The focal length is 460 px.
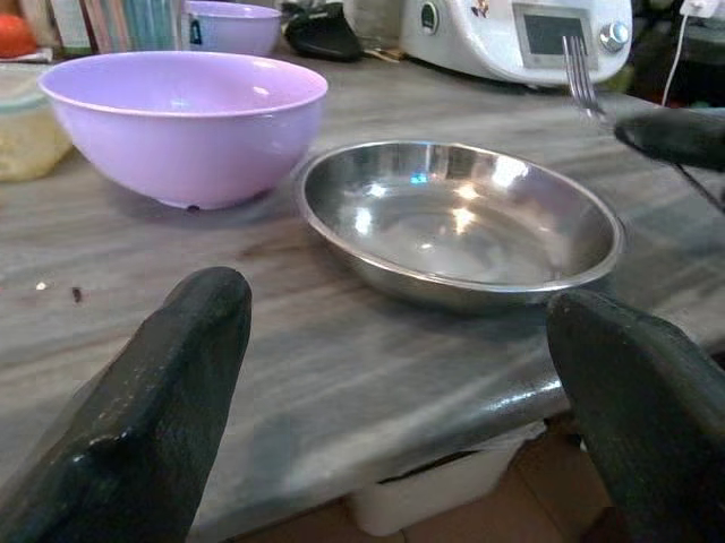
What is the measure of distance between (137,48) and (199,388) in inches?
15.01

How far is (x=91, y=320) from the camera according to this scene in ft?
0.581

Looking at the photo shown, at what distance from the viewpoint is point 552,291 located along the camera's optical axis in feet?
0.573

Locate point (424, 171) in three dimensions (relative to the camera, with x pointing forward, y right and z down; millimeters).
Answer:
(279, 34, -60)

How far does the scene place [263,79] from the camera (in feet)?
0.960

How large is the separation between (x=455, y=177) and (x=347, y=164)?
0.068 m

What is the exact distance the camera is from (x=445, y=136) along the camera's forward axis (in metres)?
0.406

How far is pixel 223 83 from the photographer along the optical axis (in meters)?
0.298

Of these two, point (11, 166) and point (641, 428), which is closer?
point (641, 428)

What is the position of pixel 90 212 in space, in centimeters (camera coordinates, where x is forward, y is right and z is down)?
(24.4, -14.8, -3.1)

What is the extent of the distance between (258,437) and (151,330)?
0.274 ft

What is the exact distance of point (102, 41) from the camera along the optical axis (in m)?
0.349

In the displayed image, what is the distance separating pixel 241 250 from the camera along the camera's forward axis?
225mm

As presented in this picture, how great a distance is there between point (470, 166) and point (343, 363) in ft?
0.529

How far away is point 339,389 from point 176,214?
146 mm

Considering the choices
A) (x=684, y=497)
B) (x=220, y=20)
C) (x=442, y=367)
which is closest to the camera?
(x=684, y=497)

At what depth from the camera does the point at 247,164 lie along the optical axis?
224mm

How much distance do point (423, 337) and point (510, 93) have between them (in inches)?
19.26

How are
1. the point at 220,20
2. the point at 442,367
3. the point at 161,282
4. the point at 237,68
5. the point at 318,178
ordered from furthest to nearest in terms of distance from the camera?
the point at 220,20
the point at 237,68
the point at 318,178
the point at 161,282
the point at 442,367

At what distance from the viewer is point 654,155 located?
9.58 inches

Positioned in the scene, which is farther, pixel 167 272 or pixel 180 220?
pixel 180 220

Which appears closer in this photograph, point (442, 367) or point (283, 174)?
point (442, 367)

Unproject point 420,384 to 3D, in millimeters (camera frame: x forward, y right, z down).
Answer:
(166, 19, 41)
